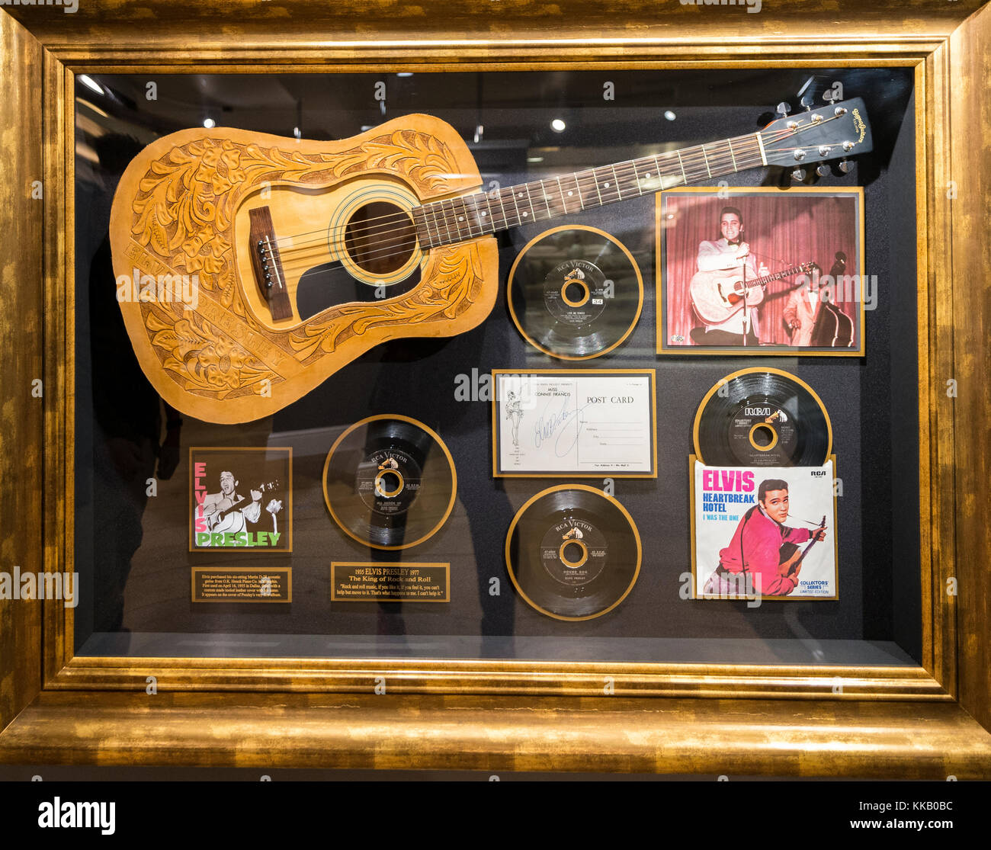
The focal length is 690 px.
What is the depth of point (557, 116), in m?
0.911
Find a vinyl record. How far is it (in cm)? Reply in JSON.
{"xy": [762, 422], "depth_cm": 91.4}
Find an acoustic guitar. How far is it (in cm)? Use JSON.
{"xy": [354, 242], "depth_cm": 91.4}
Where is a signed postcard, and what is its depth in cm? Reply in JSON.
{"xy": [574, 424], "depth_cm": 90.8}
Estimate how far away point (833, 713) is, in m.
0.869
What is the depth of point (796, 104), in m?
0.902
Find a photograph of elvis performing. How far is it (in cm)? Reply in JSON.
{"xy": [762, 271], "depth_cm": 91.4}
